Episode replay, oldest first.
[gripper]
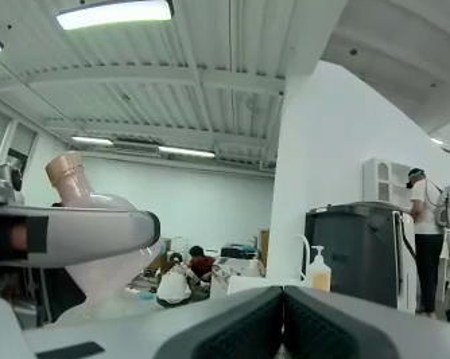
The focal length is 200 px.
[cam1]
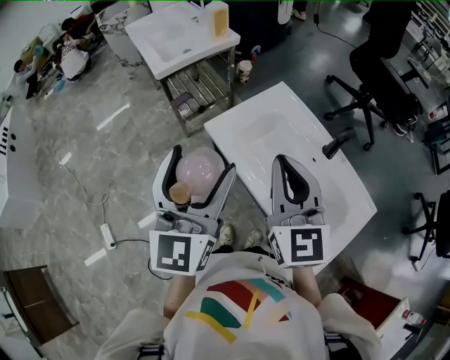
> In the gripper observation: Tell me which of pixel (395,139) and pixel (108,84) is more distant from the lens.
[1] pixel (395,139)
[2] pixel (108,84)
[2]
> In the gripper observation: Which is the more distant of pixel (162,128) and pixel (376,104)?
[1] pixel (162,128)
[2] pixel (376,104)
[1]
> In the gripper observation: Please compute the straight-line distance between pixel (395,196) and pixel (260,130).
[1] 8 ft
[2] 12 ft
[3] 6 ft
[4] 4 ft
[1]
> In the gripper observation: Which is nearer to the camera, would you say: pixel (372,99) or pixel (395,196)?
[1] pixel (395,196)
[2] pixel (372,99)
[1]
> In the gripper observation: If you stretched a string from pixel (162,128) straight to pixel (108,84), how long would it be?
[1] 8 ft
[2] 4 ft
[2]
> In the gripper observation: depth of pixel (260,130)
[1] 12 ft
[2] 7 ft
[1]
